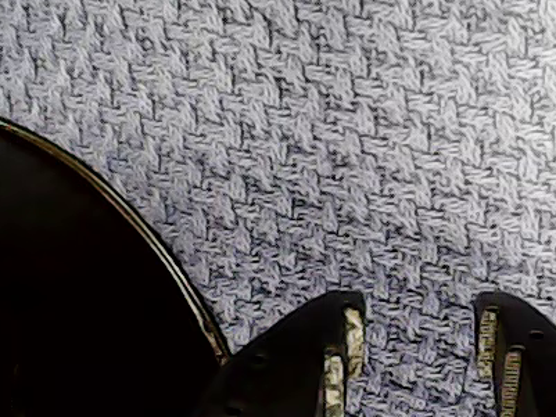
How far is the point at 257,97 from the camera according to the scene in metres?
0.16

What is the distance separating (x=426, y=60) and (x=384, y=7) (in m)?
0.01

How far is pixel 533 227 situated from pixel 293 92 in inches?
2.18

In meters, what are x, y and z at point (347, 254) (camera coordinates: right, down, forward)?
(0.015, 0.010, 0.163)

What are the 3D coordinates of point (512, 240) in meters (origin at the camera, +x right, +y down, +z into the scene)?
(0.046, 0.007, 0.145)

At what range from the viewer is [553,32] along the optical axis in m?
0.13

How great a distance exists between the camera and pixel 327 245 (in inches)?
6.46

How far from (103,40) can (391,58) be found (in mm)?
70

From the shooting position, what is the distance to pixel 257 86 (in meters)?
0.16

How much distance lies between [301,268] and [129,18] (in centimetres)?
6.8

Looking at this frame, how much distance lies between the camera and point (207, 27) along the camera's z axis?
0.516 feet

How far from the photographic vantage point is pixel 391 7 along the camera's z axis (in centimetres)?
13.9

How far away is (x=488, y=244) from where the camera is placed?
148 millimetres

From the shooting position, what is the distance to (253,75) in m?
0.16

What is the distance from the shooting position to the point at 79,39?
0.17m

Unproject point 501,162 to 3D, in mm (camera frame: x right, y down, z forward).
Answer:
(42, -9, 141)

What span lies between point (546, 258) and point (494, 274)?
12mm
